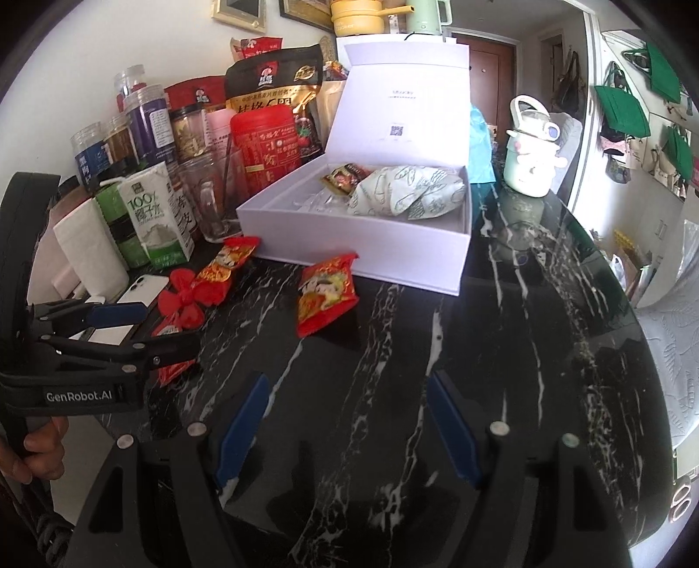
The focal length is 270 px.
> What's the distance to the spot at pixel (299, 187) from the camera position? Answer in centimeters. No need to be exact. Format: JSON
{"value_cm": 34}
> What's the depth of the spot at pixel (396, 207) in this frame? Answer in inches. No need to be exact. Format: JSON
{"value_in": 10}
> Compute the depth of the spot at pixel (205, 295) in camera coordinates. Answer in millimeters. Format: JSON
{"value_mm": 221}
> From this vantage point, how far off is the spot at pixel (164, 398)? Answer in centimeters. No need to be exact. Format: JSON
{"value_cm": 16}
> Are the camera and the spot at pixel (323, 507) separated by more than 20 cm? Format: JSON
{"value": false}
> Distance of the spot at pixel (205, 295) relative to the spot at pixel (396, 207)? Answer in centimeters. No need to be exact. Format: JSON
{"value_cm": 20}
